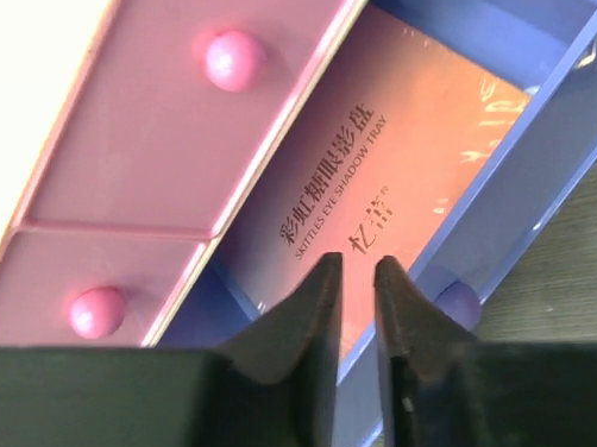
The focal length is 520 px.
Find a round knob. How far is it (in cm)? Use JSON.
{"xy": [96, 307], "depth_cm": 19.3}
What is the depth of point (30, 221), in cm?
16.0
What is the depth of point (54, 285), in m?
0.18
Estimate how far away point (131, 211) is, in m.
0.18
